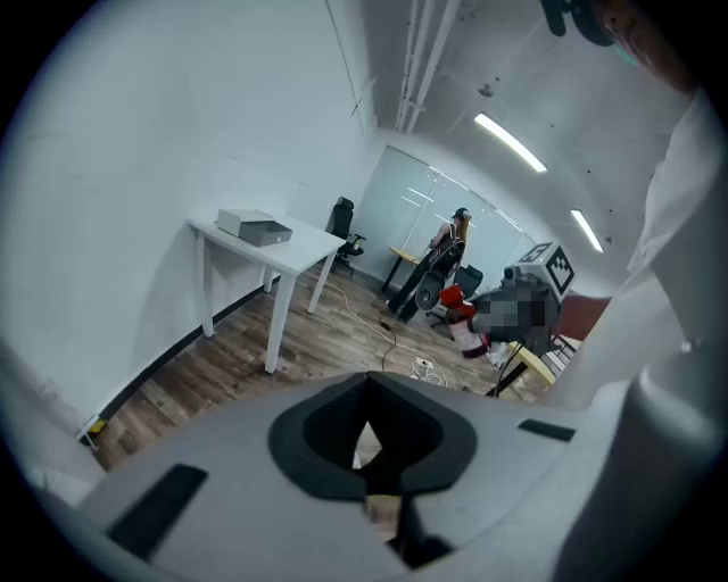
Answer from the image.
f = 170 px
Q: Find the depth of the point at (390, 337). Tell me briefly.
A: Its depth is about 1.80 m.
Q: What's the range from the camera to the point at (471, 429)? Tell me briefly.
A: 0.04 m, roughly.
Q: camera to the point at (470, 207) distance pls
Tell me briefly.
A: Looks like 2.78 m.
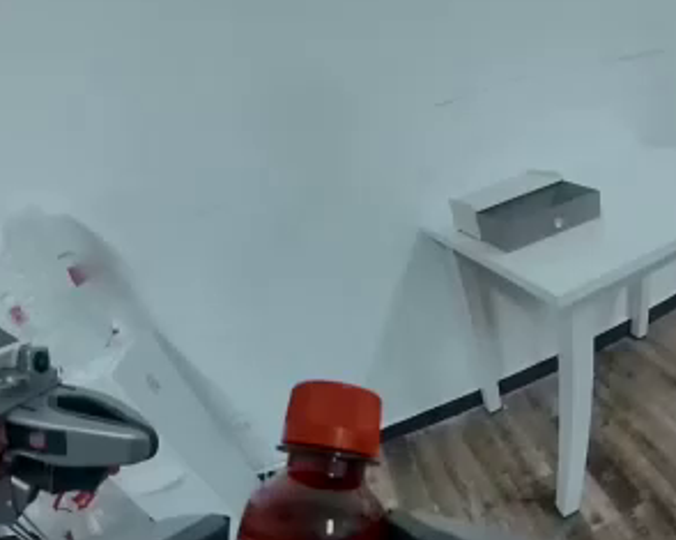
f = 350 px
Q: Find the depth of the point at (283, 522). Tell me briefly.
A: Its depth is about 0.08 m.
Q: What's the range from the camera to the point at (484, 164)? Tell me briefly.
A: 1.01 m, roughly.
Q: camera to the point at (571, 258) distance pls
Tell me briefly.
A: Looks like 0.55 m.
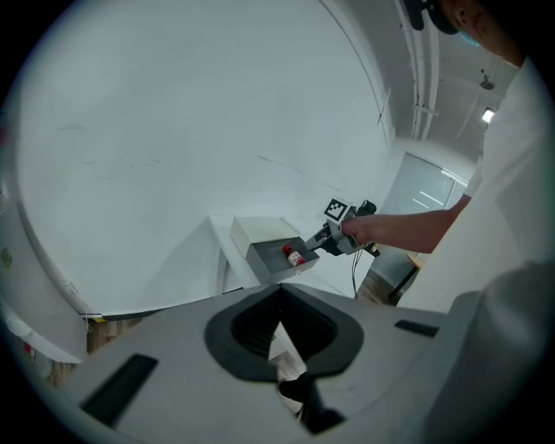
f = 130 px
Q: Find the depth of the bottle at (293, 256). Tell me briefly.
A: Its depth is about 0.43 m.
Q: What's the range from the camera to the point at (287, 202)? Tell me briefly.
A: 0.82 m, roughly.
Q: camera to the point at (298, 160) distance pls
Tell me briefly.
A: Looks like 0.70 m.
